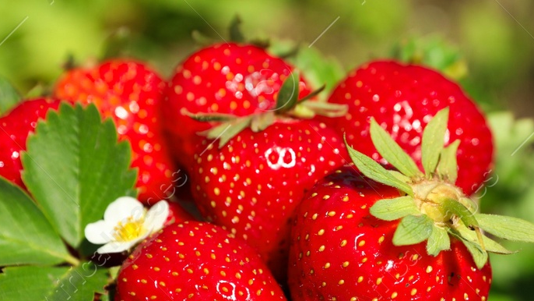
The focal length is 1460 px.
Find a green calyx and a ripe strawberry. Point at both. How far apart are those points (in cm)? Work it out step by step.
Green calyx: at (437, 196), depth ≈ 30.7 cm
Ripe strawberry: at (387, 256), depth ≈ 30.3 cm
Offset across the image ≈ 1.6 cm
Depth offset = 30.7 - 30.3 = 0.4 cm
Straight-line distance = sqrt(offset across the image^2 + depth offset^2) = sqrt(1.6^2 + 0.4^2) = 1.6 cm
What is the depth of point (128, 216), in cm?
32.3
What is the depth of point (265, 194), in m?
0.326
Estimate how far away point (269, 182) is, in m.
0.324
